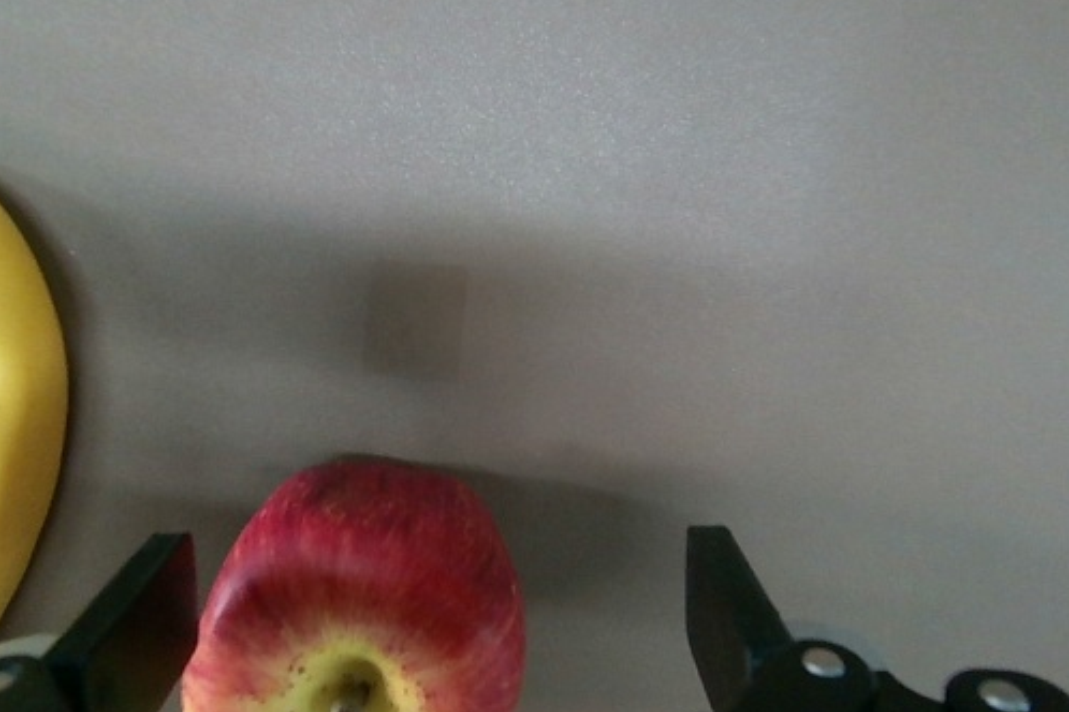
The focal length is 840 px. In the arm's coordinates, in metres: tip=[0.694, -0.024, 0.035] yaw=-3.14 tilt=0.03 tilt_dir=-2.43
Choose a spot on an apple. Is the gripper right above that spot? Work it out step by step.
Apple: pixel (359, 599)
Where the gripper would land: (448, 522)
Offset right in the image ≈ -0.017 m
Offset up in the image ≈ -0.008 m
Image right, in the arm's axes = (cos(yaw), sin(yaw)) = (cos(-3.14), sin(-3.14)) = (-1.000, -0.002)
Image up, in the arm's axes = (-sin(yaw), cos(yaw)) = (0.002, -1.000)
Move = offset right · image right + offset up · image up = -0.017 · (-1.000, -0.002) + (-0.008) · (0.002, -1.000) = (0.017, 0.008) m
Target = tip + move = (0.694, -0.024) + (0.017, 0.008) = (0.711, -0.016) m
Length of the move = √(0.017² + 0.008²) = 0.019 m
Lined up (within 0.02 m)? 0.019 < 0.02, so yes
